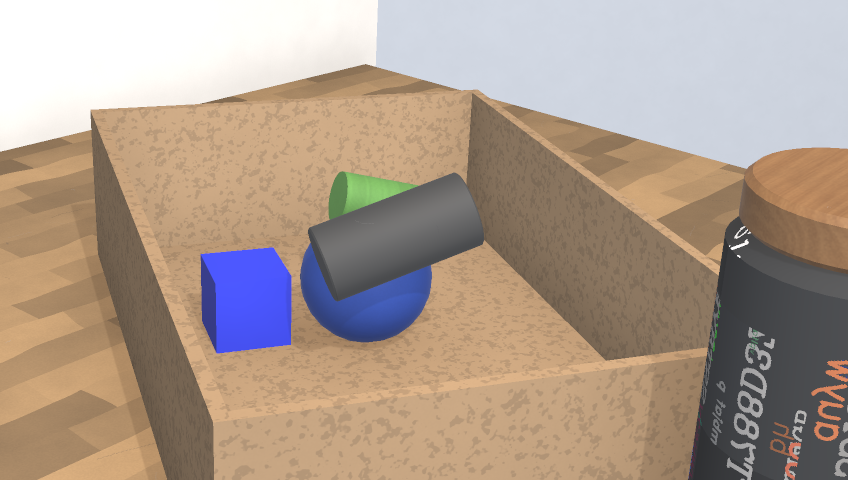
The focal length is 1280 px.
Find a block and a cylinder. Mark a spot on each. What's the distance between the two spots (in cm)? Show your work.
Block: pixel (246, 299), depth: about 53.6 cm
Cylinder: pixel (396, 236), depth: about 49.7 cm
Difference in the image plane: about 6.9 cm
Depth difference = 53.6 - 49.7 = 3.9 cm
Straight-line distance = sqrt(difference in the image plane^2 + depth difference^2) = sqrt(6.9^2 + 3.9^2) = 7.9 cm
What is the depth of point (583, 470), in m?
0.404
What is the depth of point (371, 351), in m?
0.550
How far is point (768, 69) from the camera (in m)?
3.190
